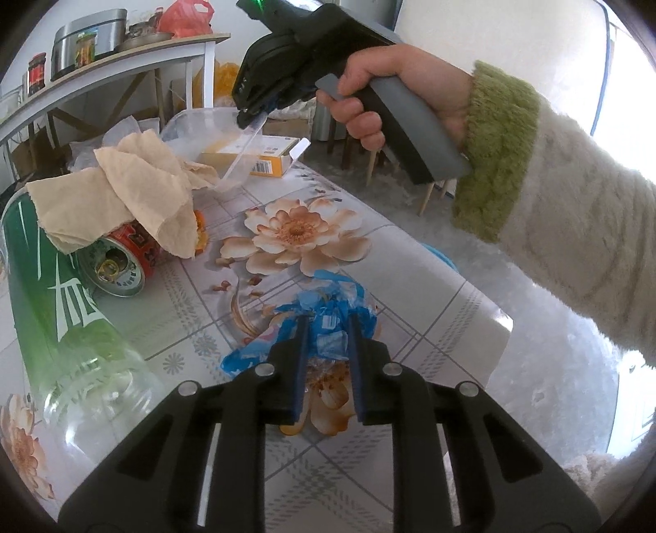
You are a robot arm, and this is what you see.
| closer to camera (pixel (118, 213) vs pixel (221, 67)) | pixel (118, 213) |
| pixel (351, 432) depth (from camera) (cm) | 10.9 |
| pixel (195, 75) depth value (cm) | 104.7 |
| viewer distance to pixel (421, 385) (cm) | 6.4 |
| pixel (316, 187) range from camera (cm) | 28.1 |
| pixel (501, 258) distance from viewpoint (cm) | 104.1 |
